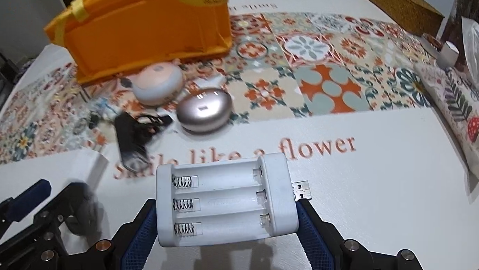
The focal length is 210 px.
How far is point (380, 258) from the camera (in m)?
0.061
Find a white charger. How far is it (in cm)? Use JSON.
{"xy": [224, 196], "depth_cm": 11.4}
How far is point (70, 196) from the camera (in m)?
0.129
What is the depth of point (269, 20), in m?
0.367
